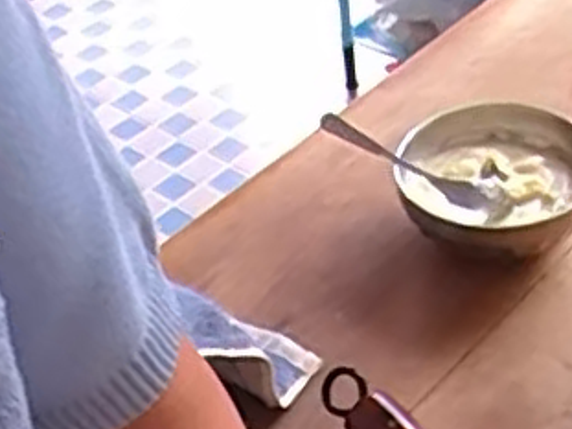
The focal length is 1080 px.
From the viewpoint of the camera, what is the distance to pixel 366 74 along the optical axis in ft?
7.032

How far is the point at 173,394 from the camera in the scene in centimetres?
32.2

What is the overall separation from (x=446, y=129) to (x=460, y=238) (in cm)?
13.5

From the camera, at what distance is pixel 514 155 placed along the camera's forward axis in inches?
32.95

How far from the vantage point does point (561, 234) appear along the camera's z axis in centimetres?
78.2

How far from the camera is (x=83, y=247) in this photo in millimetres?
278

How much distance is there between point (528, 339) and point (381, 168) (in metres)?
0.209

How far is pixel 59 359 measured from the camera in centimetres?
28.2

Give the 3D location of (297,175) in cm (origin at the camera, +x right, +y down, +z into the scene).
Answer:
(1.0, -3.2, 92.4)

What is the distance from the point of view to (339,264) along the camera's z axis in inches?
33.92

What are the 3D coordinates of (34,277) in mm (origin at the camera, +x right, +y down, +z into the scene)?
(-61, 15, 269)

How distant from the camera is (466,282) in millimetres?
803

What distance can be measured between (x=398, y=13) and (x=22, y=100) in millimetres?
1881

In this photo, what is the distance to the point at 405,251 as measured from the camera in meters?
0.846

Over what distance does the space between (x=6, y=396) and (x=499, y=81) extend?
32.42 inches

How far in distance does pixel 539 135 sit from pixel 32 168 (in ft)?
2.110

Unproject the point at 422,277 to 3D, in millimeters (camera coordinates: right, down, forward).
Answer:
(105, 48, 826)

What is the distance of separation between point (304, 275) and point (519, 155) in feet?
0.632
